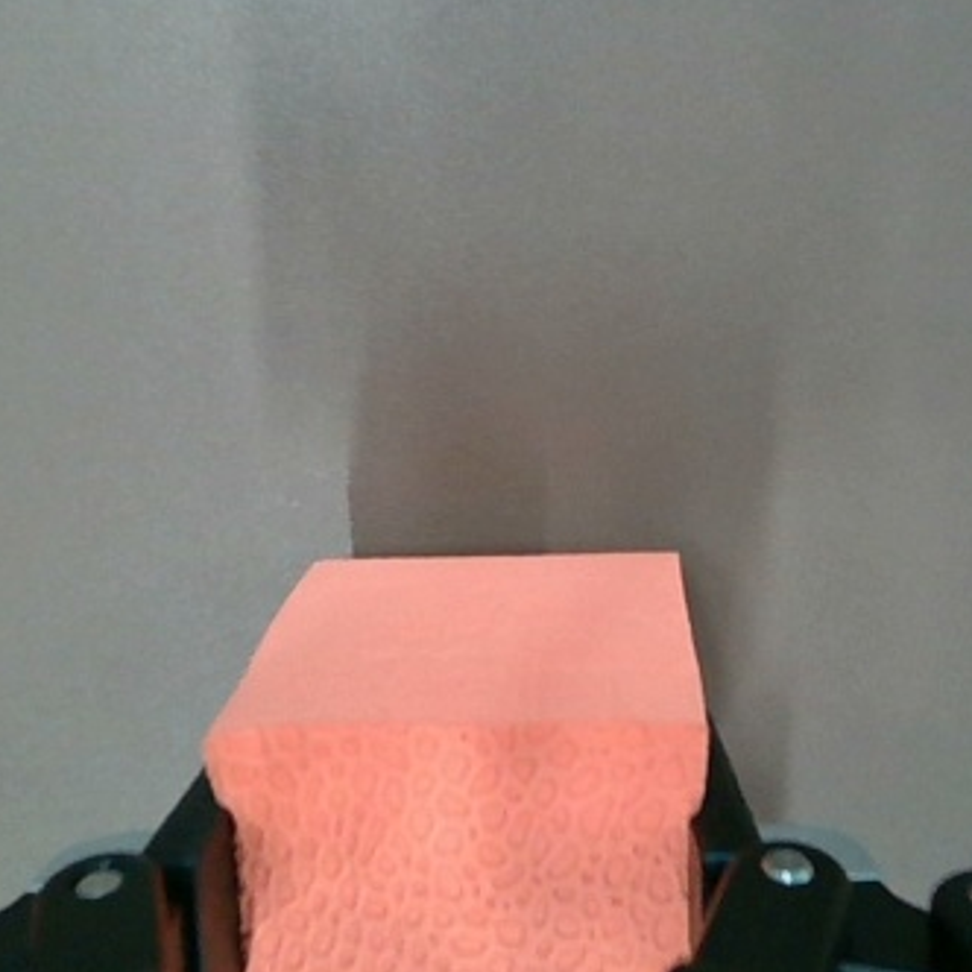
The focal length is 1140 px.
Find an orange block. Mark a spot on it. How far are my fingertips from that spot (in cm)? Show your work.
Where the fingertips would meet: pixel (474, 762), depth: about 16.4 cm
Orange block: pixel (455, 753), depth: about 12.4 cm
Forward = object depth - fingertip depth = 12.4 - 16.4 = -4.0 cm
Right of the fingertips: about 0.1 cm
Down from the fingertips: about -1.5 cm
Straight-line distance = sqrt(forward^2 + right^2 + down^2) = sqrt((-4.0)^2 + 0.1^2 + (-1.5)^2) = 4.3 cm
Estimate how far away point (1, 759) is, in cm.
20.7
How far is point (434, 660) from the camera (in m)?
0.141
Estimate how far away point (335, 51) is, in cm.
18.6
